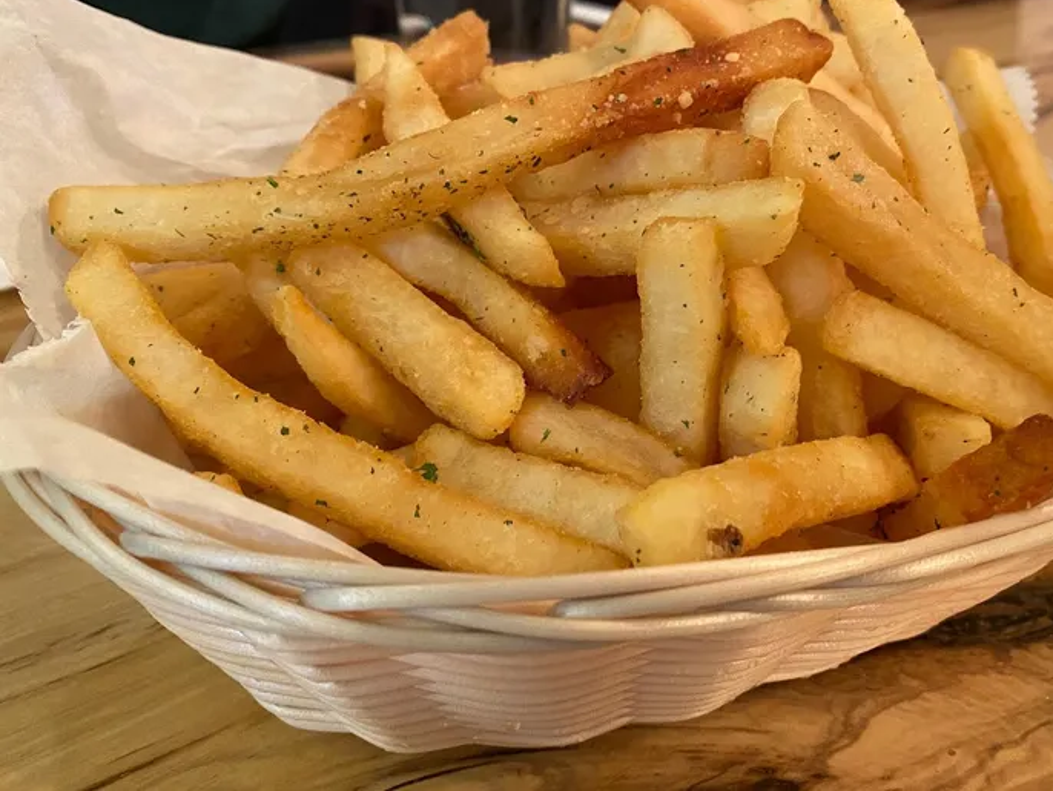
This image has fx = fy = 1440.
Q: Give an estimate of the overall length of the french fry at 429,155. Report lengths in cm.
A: 12
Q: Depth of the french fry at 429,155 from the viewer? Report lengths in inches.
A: 9
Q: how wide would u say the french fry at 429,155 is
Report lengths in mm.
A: 12
